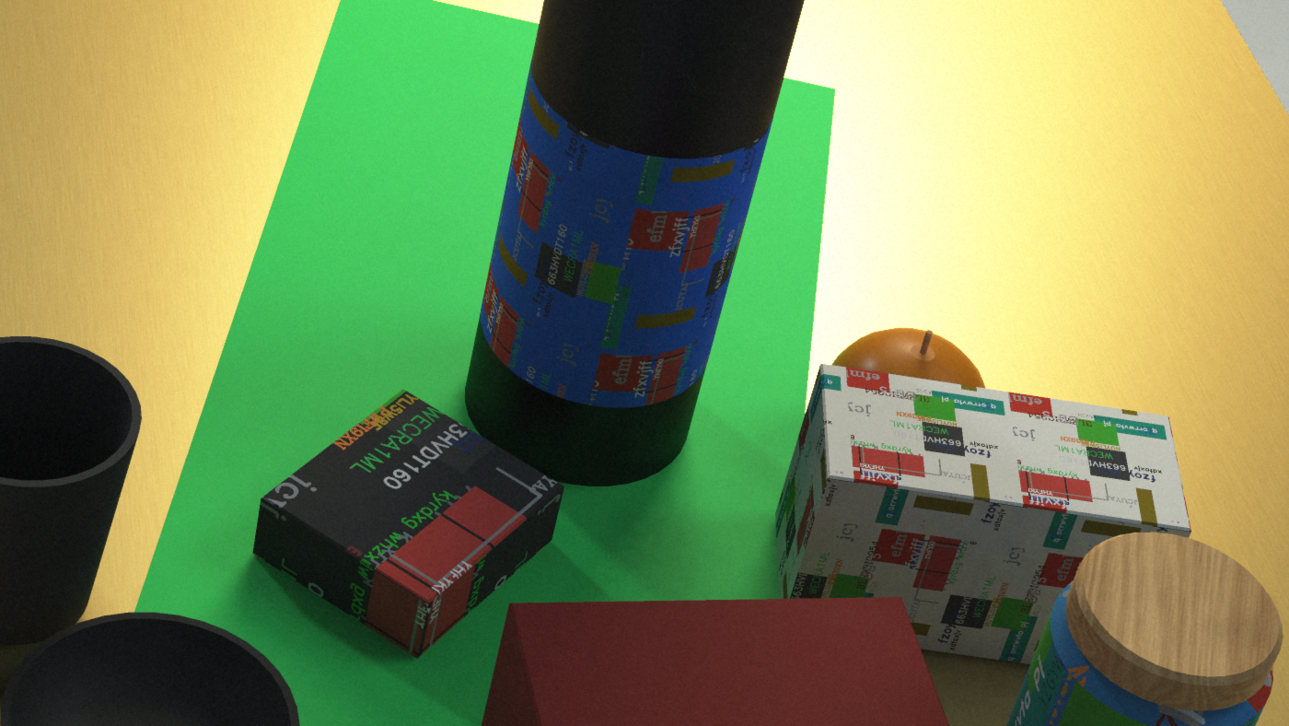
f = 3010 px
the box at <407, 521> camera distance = 105.6 cm
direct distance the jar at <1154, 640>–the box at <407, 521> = 27.8 cm
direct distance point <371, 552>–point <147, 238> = 21.6 cm
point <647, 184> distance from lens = 104.0 cm
